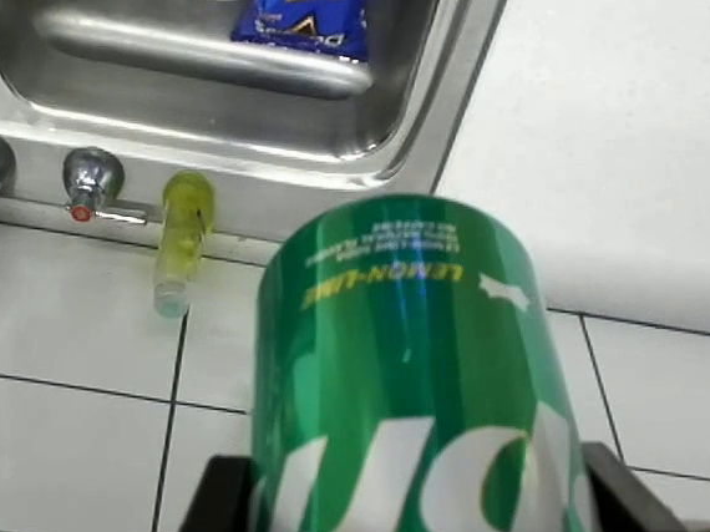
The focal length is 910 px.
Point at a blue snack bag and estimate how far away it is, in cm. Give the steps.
Pixel: (307, 8)
Edges: (254, 0), (364, 10)
Apparent size = sqrt((364 - 254)^2 + (10 - 0)^2) = 110 px
Physical size: about 9.7 cm
Depth = focal length * physical size / apparent size = 910 * 9.7 / 110 = 80.2 cm
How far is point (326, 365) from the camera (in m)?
0.149
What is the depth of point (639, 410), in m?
0.864
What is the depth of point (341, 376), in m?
0.146
